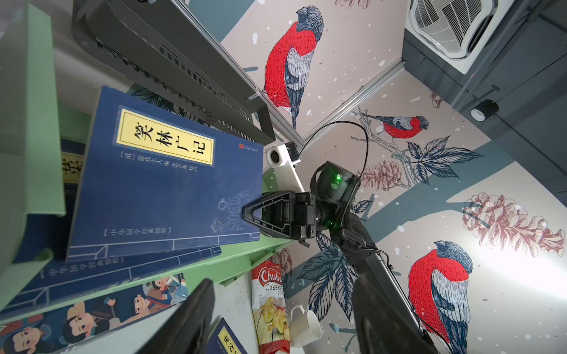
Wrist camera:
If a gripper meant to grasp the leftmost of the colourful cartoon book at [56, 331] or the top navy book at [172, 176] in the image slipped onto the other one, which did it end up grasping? The top navy book
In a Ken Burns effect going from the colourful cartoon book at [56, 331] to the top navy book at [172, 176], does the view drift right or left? Right
